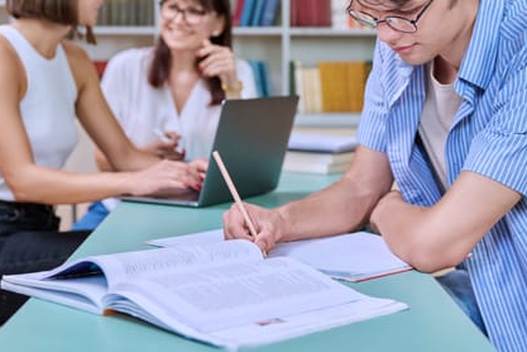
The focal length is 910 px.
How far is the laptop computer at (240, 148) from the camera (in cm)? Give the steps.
Edge pixels: (121, 199), (297, 96)
True size ≈ 43.2 cm
Size in the image = √((297 − 121)² + (199 − 96)²) = 204 px
Depth = focal length × true size ÷ size in the image = 910 × 43.2 ÷ 204 = 192.7 cm
